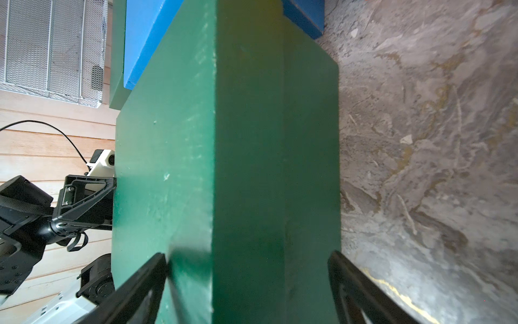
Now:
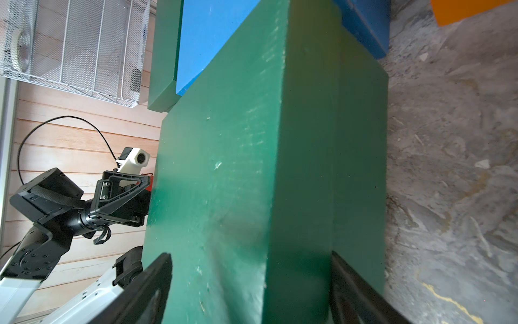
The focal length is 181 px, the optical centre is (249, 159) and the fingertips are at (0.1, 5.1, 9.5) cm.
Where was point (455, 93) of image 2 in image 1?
[381, 68]
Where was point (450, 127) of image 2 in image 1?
[378, 104]
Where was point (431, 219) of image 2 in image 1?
[365, 200]
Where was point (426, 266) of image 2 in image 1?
[362, 250]
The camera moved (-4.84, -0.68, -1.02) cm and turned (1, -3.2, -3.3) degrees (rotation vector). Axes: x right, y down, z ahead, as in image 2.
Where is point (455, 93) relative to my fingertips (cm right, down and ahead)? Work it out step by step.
Same point in image 1: (381, 68)
Lens distortion: small
Without the rotation = (381, 68) rotated by (-1, 3.2, 3.3) degrees = (401, 76)
Shift in x = 401 − 455 = -54 px
Pixels from centre = 401 − 249 = 152 px
Depth = (focal length × move right − pixels from centre × move ahead) / shift = (181 × (-4.84) − 152 × (-1.02)) / (-54) = (-876.04 − (-155.04)) / (-54) = -721 / (-54) = 13.4 cm
Right of the camera ≈ 15.3 cm
Down from the camera ≈ -4.6 cm
Offset = (right, down, depth) − fingertips = (15.3, -4.6, 13.4) − (0.1, 5.1, 9.5) = (15.2, -9.7, 3.9) cm
Between the fingers? no
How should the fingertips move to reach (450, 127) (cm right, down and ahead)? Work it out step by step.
Same point in image 1: (378, 104)
Lens distortion: small
Without the rotation = (378, 104) rotated by (-1, 3.2, 3.3) degrees = (396, 113)
Shift in x = 396 − 450 = -54 px
Pixels from centre = 396 − 249 = 147 px
Depth = (focal length × move right − pixels from centre × move ahead) / shift = (181 × (-4.84) − 147 × (-1.02)) / (-54) = (-876.04 − (-149.94)) / (-54) = -726.1 / (-54) = 13.4 cm
Right of the camera ≈ 14.9 cm
Down from the camera ≈ -2.2 cm
Offset = (right, down, depth) − fingertips = (14.9, -2.2, 13.4) − (0.1, 5.1, 9.5) = (14.8, -7.3, 3.9) cm
Between the fingers? no
